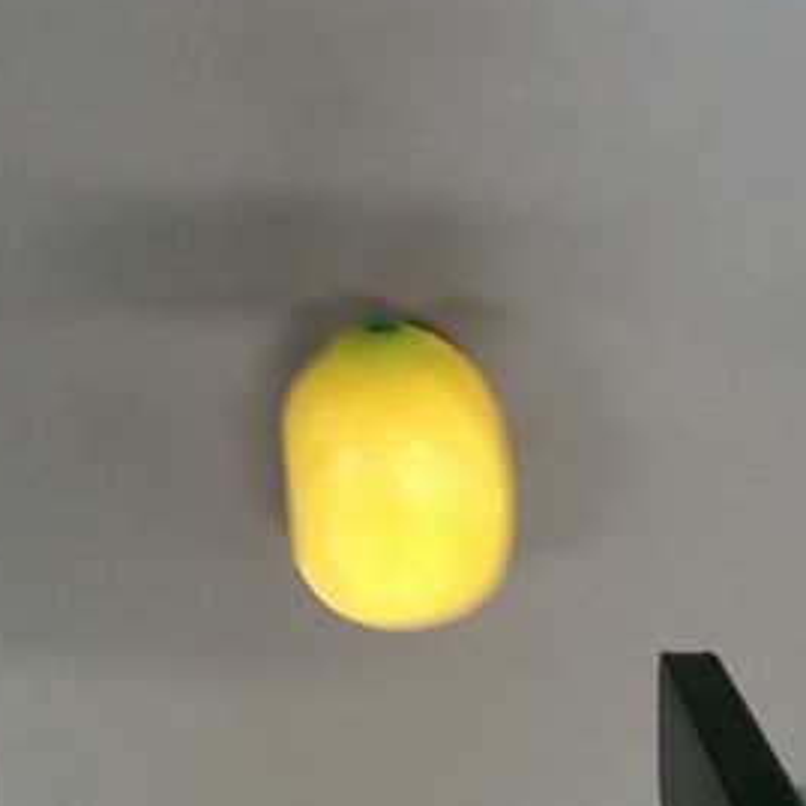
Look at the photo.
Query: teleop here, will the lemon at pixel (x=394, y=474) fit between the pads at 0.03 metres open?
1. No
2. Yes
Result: 1.
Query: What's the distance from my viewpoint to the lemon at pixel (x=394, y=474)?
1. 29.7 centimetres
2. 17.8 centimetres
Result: 1.
